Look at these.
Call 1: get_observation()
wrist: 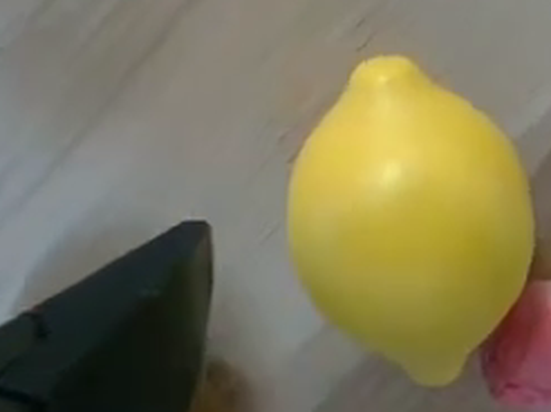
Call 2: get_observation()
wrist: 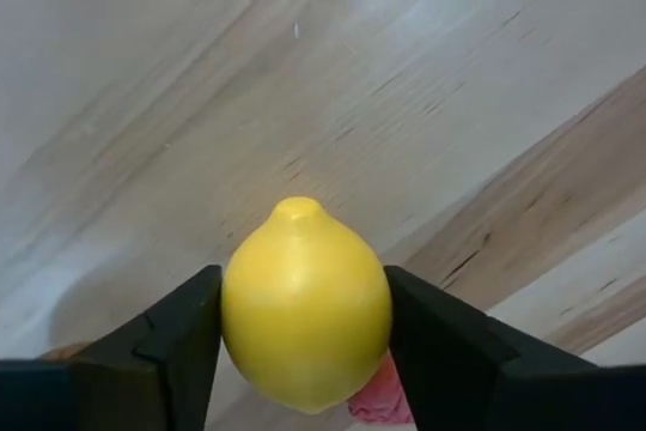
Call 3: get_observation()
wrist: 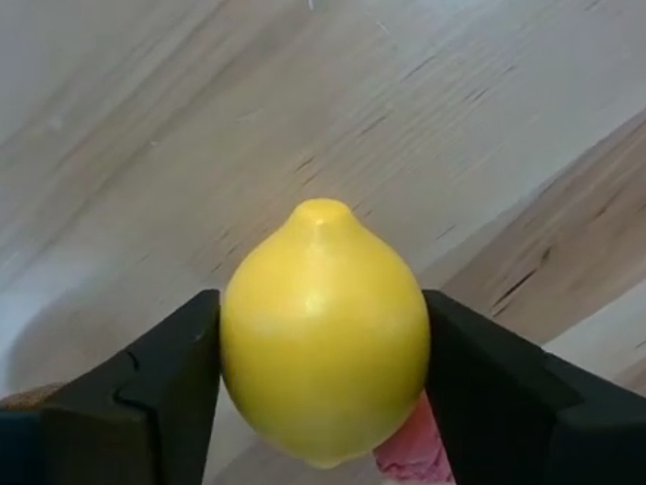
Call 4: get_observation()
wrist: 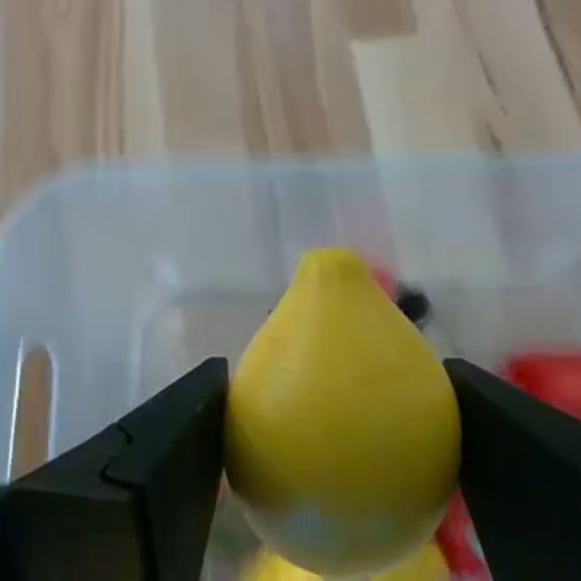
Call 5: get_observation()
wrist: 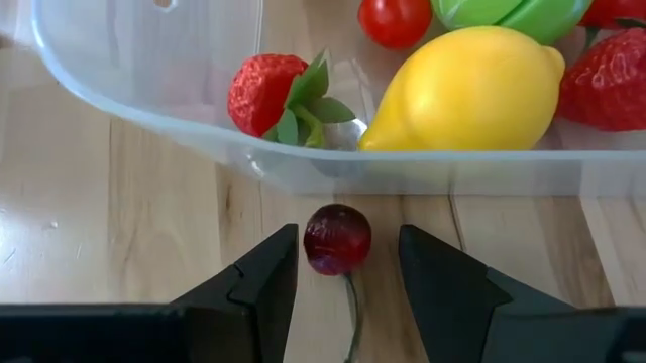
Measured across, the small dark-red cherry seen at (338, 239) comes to 2.1 centimetres.
